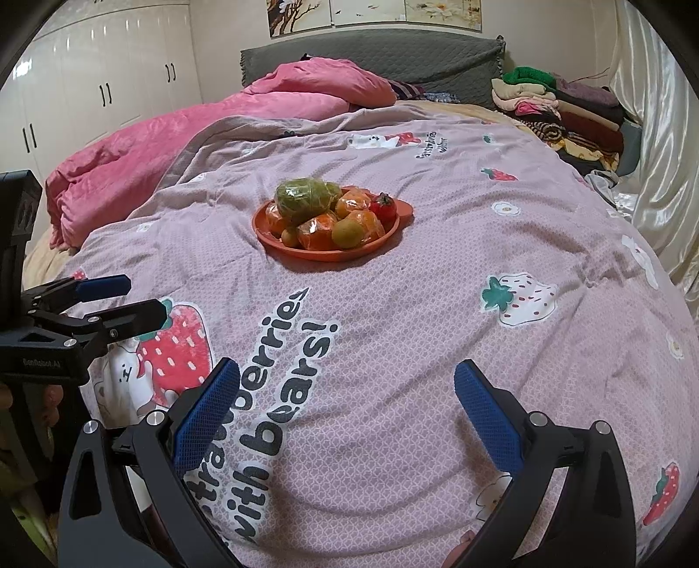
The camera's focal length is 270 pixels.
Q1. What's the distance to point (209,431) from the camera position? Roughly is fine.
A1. Approx. 8 cm

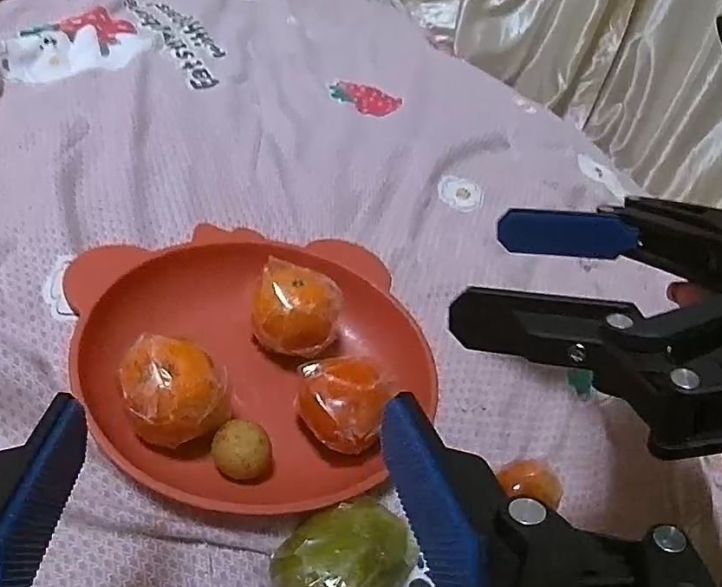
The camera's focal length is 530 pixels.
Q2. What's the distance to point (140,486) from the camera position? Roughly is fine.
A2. Approx. 17 cm

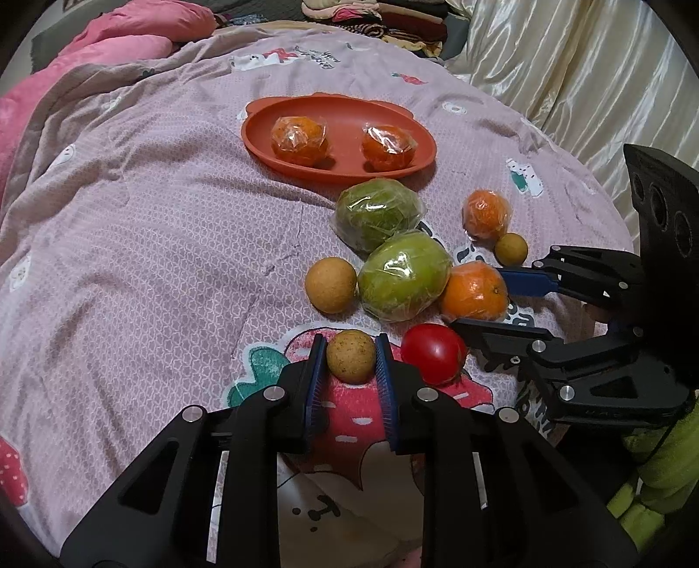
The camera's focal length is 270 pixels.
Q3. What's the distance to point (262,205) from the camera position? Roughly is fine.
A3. Approx. 16 cm

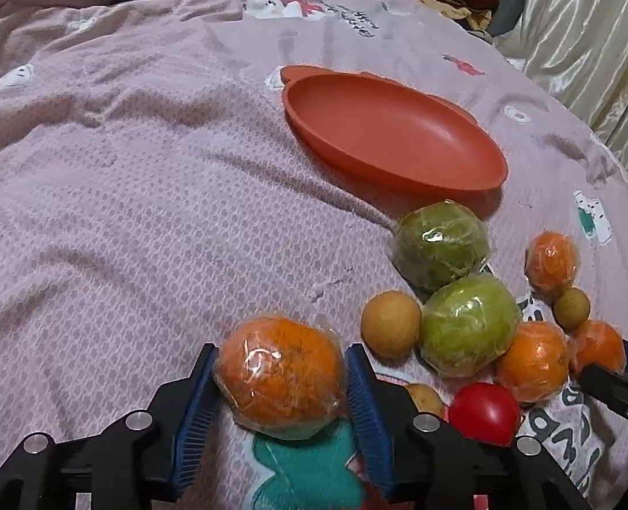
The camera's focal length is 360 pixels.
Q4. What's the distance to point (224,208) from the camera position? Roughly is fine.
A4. Approx. 16 cm

